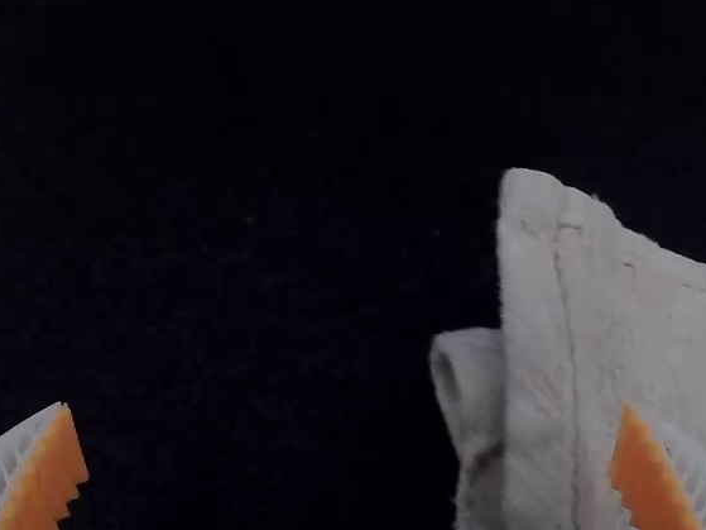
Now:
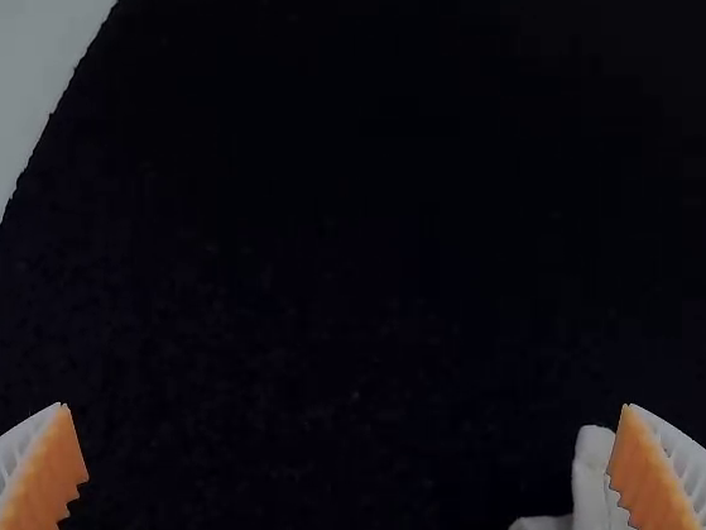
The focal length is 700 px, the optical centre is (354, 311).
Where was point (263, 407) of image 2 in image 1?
[135, 259]
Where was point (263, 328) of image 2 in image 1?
[132, 166]
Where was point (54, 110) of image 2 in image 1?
out of view
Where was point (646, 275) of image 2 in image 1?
[615, 49]
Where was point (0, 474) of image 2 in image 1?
on the gripper
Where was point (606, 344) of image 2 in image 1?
[582, 124]
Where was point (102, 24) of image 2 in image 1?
out of view
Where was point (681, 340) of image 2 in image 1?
[676, 118]
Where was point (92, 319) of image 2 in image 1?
out of view
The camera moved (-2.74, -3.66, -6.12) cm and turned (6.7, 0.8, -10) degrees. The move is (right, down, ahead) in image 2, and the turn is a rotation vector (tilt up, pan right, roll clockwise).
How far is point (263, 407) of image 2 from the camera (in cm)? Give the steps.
Match in image 1: (135, 259)
Lens distortion: too large to triangulate
Depth by eye ≈ 23.8 cm
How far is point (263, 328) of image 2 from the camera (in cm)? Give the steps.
Match in image 1: (132, 166)
Lens distortion: too large to triangulate
Depth by eye ≈ 25.4 cm
